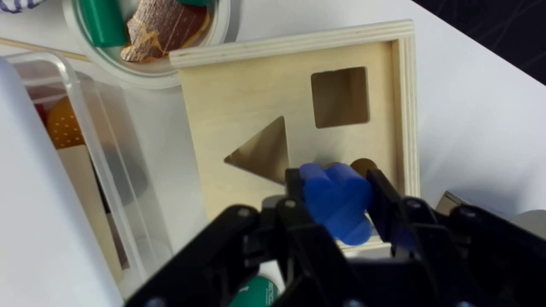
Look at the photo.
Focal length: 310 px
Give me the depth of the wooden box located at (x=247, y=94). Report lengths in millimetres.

188

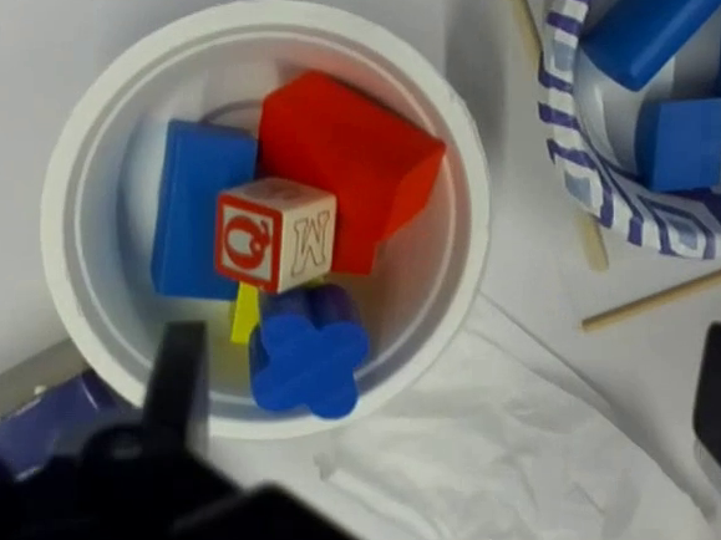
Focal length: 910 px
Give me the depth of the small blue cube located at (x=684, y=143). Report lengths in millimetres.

386

